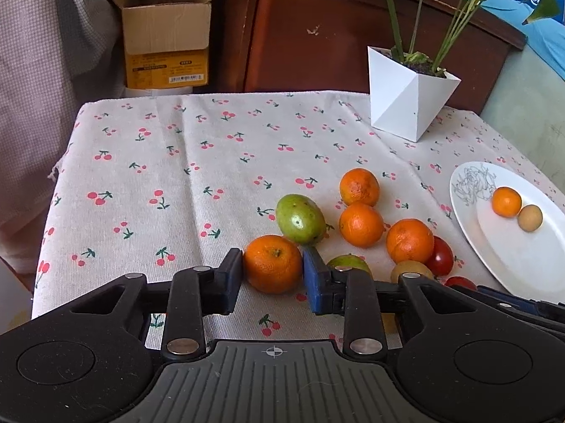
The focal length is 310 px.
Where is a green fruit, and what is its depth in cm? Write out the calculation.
Location: (301, 222)
Edges: (279, 199), (320, 240)
Span in pixels = √((320 - 279)² + (240 - 199)²) = 58 px
True span ≈ 3.4 cm
Depth = focal length × true span / span in pixels = 310 × 3.4 / 58 = 18.2 cm
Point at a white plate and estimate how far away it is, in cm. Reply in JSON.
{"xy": [538, 252], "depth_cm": 21.1}
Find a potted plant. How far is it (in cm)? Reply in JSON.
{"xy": [410, 86], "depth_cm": 27.9}
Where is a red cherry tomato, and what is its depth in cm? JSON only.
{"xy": [440, 263], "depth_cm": 18.0}
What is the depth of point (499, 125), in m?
0.454
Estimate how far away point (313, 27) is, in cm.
30.5
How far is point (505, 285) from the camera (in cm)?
16.6
